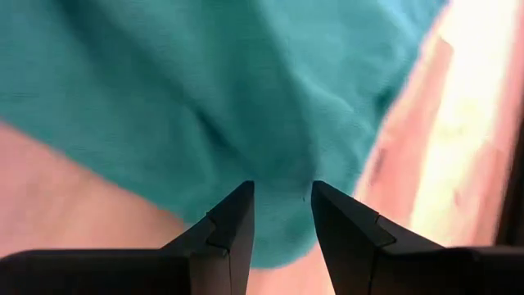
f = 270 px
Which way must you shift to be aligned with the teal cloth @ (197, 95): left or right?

left

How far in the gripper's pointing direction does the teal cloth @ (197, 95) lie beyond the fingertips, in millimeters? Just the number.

23

